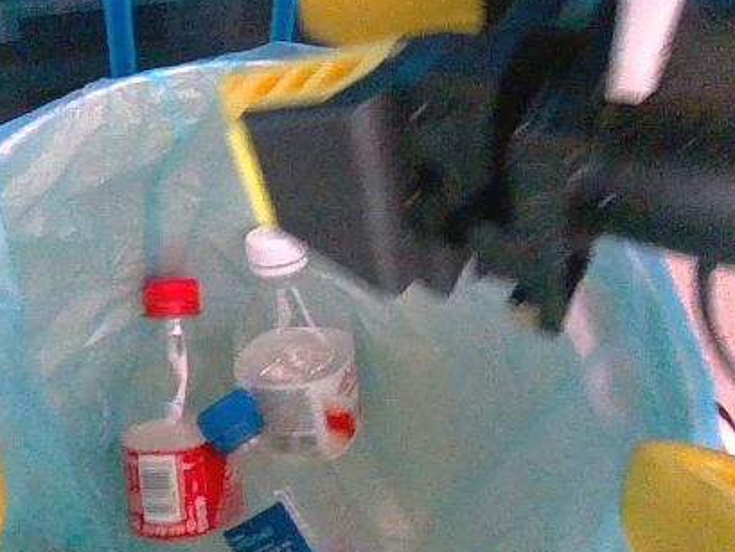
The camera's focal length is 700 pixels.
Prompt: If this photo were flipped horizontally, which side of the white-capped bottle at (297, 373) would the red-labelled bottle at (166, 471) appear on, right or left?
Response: right

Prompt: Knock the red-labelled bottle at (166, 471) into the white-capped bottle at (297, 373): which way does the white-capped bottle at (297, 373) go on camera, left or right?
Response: right

